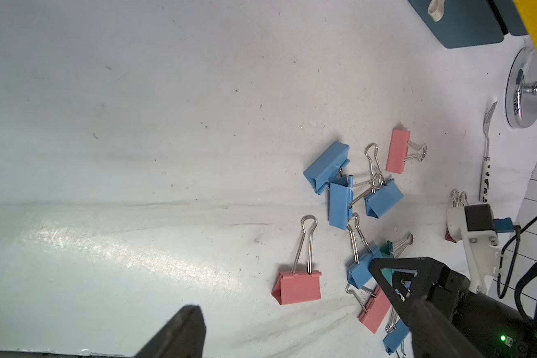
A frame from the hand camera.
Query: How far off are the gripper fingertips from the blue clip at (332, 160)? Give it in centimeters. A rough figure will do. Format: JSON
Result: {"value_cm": 19}
